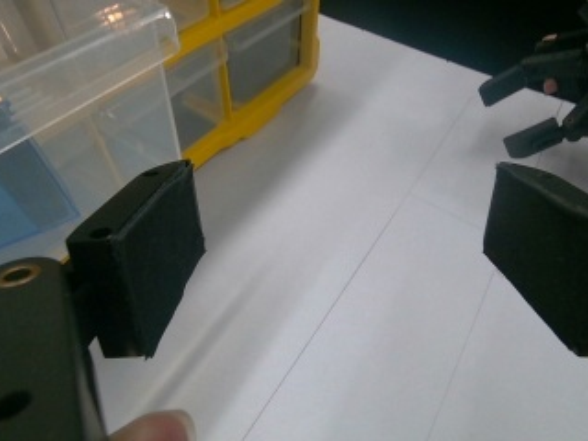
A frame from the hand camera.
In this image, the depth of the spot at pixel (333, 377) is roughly 25.5 centimetres.
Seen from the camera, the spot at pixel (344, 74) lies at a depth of 47.3 centimetres.
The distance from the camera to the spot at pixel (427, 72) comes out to 48.3 centimetres.
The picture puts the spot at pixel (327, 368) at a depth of 25.8 centimetres.
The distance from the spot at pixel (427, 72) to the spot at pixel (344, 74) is 10.6 centimetres.
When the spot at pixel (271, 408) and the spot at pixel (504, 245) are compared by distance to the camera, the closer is the spot at pixel (504, 245).
